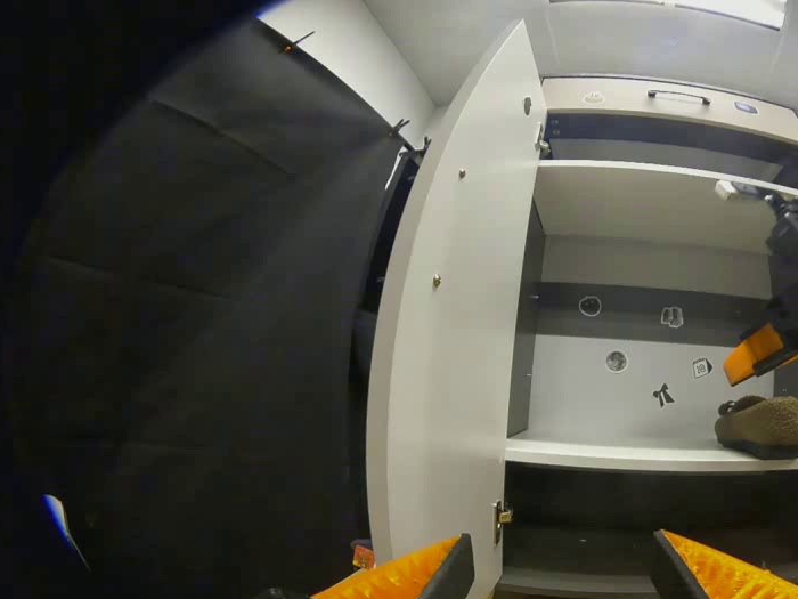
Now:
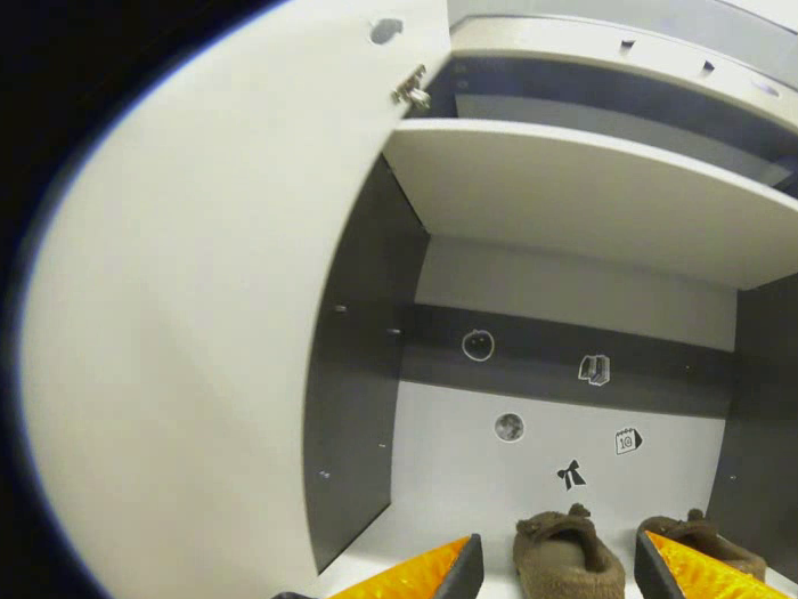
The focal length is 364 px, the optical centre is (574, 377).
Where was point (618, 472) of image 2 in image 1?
[697, 391]
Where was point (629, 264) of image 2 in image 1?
[685, 244]
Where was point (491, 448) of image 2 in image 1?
[605, 377]
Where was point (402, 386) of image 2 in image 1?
[538, 338]
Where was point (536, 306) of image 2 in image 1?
[627, 277]
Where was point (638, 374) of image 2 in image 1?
[704, 319]
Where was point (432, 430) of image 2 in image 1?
[561, 367]
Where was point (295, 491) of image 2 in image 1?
[505, 360]
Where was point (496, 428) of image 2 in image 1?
[607, 362]
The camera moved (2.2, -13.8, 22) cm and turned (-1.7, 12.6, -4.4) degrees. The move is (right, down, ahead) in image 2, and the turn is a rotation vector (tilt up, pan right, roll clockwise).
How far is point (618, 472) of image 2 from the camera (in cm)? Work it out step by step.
In image 1: (697, 391)
Lens distortion: too large to triangulate
Depth by eye ~ 53.4 cm
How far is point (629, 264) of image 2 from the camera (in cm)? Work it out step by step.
In image 1: (685, 244)
Lens distortion: too large to triangulate
Depth by eye ~ 51.0 cm
